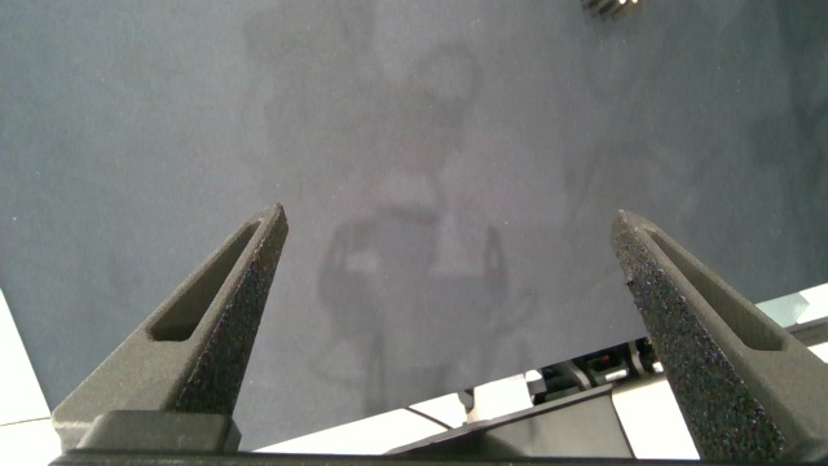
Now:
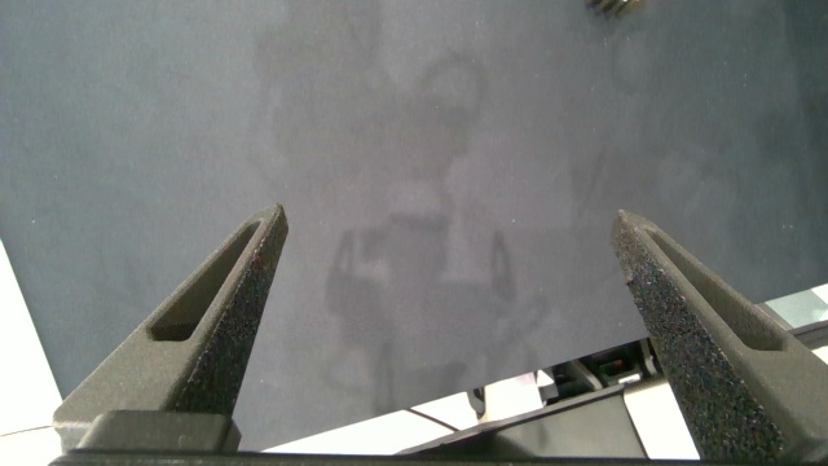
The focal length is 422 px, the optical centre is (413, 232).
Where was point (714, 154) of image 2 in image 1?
[706, 159]
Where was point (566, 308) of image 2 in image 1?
[557, 310]
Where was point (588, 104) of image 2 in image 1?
[582, 106]
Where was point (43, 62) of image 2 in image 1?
[22, 53]
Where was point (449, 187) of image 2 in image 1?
[442, 188]
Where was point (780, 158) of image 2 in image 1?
[770, 164]
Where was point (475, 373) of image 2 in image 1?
[467, 374]
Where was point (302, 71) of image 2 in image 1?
[293, 68]
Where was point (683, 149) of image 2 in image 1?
[676, 153]
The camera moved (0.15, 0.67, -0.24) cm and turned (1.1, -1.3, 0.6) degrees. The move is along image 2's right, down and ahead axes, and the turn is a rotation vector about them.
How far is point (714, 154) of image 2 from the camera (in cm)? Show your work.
Match in image 1: (706, 159)
Lens distortion: small
With the camera's turn undone = (706, 159) rotated by (-1.1, 1.3, -0.6) degrees = (719, 163)
Shift in y = 163 - 154 = 9 px, too small to triangulate
Depth by eye ≈ 30.5 cm
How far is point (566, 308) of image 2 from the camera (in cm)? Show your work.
Match in image 1: (557, 310)
Lens distortion: small
With the camera's turn undone = (557, 310) rotated by (-1.1, 1.3, -0.6) degrees = (569, 317)
Shift in y = 317 - 308 = 9 px, too small to triangulate
Depth by eye ≈ 30.8 cm
